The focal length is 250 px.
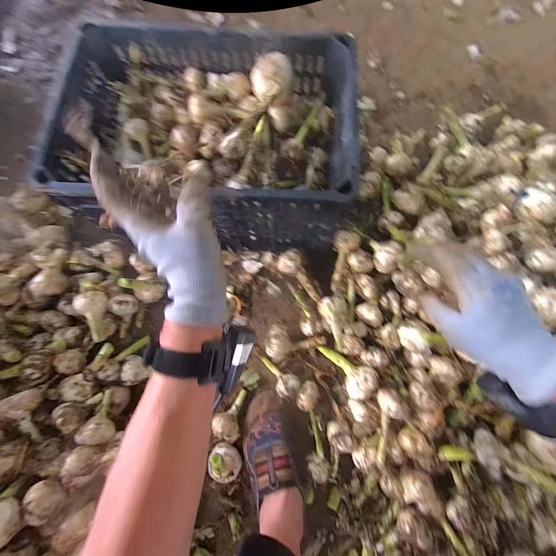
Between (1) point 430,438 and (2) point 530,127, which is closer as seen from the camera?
(1) point 430,438

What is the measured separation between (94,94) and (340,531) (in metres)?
0.873

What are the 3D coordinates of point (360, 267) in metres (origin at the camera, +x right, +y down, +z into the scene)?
(0.170, -0.022, 0.504)

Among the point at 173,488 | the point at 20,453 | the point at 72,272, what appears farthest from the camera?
the point at 72,272

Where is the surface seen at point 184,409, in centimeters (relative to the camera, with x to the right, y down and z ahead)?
(-7.8, 11.0, 20.4)

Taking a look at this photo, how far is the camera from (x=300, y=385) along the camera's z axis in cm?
45.5

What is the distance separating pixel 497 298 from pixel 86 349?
0.607m

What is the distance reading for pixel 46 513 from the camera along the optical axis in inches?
12.68

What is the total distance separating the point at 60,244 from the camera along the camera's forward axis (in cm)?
49.7

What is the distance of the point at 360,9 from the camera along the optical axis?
716 millimetres

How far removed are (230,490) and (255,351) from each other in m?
0.246

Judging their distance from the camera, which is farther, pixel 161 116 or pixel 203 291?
pixel 161 116

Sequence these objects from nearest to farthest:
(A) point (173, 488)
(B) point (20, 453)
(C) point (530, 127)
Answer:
(A) point (173, 488) < (B) point (20, 453) < (C) point (530, 127)

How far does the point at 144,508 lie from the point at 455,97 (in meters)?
1.011

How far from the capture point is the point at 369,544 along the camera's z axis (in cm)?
41.5

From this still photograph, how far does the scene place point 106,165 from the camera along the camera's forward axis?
0.213m

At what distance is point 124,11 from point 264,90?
67.3 centimetres

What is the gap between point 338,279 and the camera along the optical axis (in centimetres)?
52.0

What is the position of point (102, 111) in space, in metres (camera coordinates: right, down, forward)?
(-0.319, -0.302, 0.446)

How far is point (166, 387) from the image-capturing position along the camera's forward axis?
203 mm

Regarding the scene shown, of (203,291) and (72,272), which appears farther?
(72,272)

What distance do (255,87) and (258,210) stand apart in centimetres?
22.2

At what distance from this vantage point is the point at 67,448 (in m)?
0.384
